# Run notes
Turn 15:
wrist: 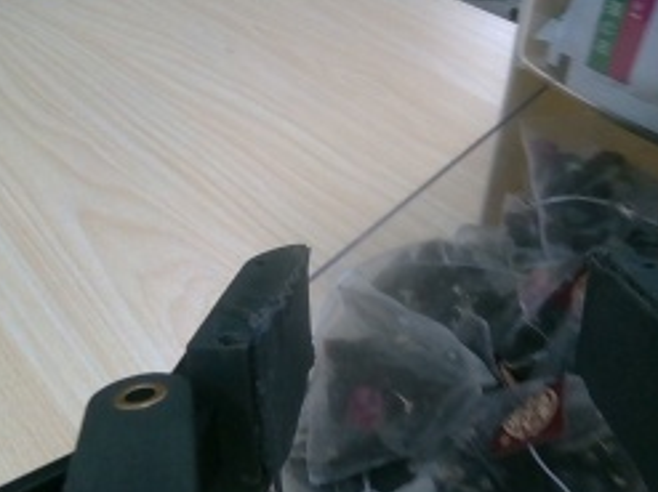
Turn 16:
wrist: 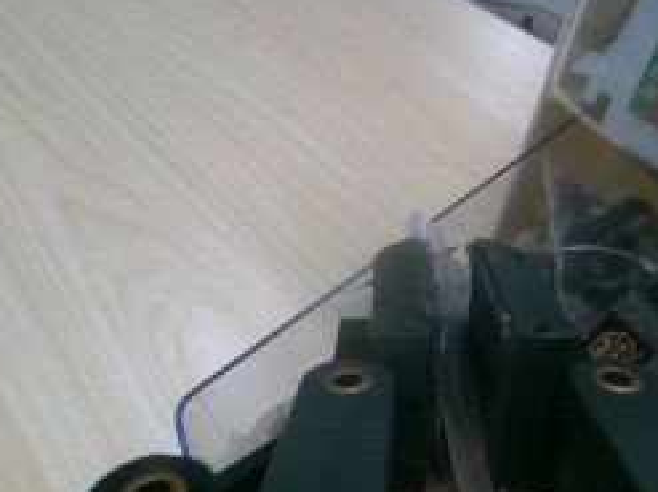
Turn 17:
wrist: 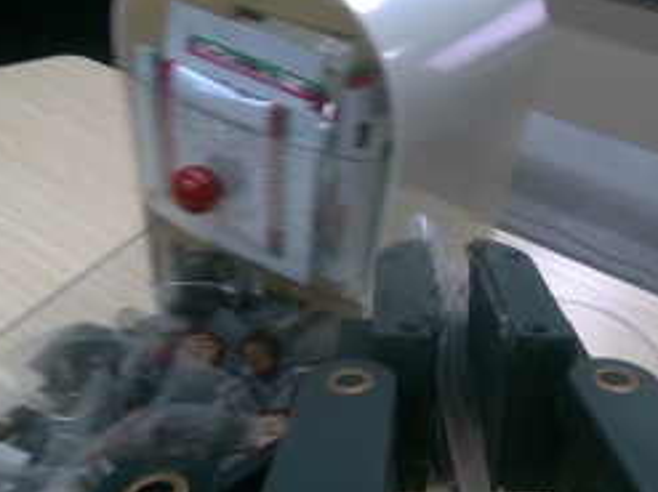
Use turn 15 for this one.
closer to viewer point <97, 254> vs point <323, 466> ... point <323, 466>
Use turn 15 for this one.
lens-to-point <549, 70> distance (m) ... 0.163
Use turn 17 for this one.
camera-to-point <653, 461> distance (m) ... 0.053
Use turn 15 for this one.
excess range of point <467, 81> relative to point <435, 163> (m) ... 0.066
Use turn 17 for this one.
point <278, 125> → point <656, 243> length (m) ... 1.733
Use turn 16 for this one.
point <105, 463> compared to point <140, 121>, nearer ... point <105, 463>
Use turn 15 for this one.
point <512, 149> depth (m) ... 0.195
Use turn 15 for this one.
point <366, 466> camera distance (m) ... 0.150
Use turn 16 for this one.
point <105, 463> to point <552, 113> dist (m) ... 0.174
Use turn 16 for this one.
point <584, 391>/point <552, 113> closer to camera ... point <584, 391>
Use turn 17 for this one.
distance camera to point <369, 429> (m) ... 0.061
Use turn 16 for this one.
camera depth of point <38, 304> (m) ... 0.229
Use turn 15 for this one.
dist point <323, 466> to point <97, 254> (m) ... 0.163
